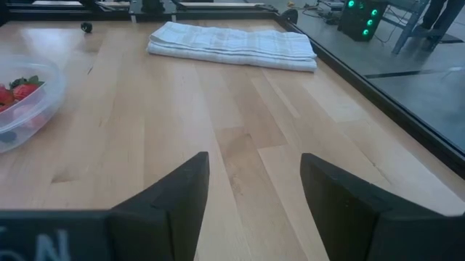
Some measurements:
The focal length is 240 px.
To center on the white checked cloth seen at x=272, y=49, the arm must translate right.
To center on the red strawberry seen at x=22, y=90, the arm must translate left.
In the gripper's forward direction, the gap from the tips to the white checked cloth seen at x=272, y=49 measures 43.7 centimeters.
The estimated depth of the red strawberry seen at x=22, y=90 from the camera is 29.7 centimeters.
